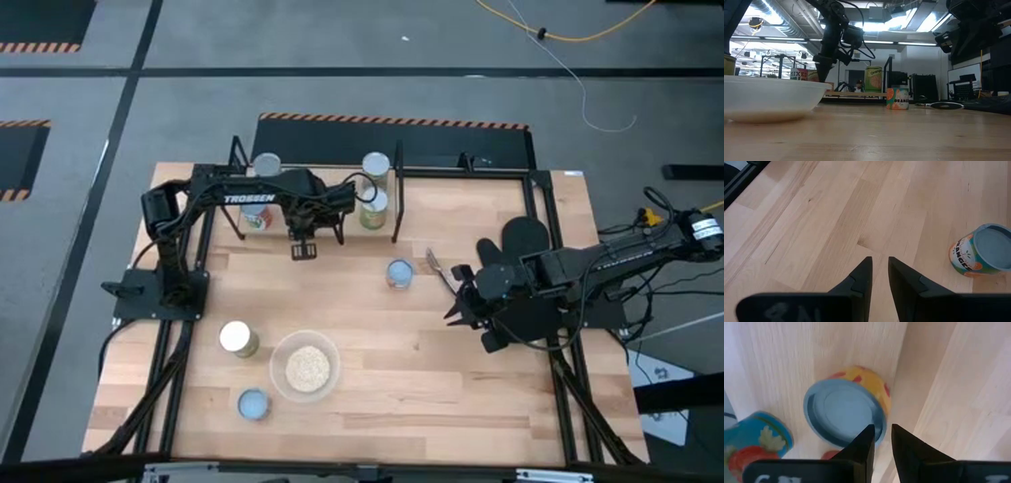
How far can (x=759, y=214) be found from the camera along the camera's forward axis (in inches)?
9.68

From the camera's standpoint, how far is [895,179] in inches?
11.40

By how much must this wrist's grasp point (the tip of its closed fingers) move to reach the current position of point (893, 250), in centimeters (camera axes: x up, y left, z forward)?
(0.4, -3.2, 12.4)

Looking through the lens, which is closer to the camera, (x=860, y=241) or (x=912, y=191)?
(x=860, y=241)

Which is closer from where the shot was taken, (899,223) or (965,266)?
(965,266)

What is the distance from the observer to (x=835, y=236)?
0.780 ft

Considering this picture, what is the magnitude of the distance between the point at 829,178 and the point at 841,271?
7.21 inches

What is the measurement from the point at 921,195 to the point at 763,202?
0.29m

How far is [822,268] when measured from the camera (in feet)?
0.72

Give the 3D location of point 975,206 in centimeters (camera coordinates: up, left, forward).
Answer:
(6.8, -20.4, 27.3)

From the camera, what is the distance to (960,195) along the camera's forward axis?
0.921 feet

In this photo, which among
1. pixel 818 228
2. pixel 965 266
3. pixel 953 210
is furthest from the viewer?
pixel 953 210

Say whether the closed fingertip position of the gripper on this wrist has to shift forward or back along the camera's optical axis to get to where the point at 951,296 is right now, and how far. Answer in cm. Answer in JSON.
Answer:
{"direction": "back", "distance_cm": 6.8}

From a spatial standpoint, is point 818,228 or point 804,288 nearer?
point 804,288

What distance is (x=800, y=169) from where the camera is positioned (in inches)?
11.31

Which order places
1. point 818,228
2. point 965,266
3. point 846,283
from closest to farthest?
point 846,283 → point 965,266 → point 818,228

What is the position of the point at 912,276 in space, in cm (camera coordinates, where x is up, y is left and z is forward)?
(-1.8, -2.2, 7.3)

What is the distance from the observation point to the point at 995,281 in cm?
22.3

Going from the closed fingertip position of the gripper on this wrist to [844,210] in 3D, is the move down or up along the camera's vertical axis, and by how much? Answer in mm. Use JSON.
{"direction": "up", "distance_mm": 74}

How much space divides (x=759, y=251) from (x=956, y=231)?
1.068ft

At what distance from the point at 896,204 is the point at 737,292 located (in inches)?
11.08

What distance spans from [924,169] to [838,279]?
0.911ft

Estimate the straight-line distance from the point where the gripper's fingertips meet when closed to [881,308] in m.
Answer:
0.12

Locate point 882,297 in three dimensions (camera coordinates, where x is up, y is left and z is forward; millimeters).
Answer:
(-79, -21, 207)

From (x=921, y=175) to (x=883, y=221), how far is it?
138 millimetres

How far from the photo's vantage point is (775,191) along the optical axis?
26.5 cm

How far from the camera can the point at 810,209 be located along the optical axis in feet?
0.83
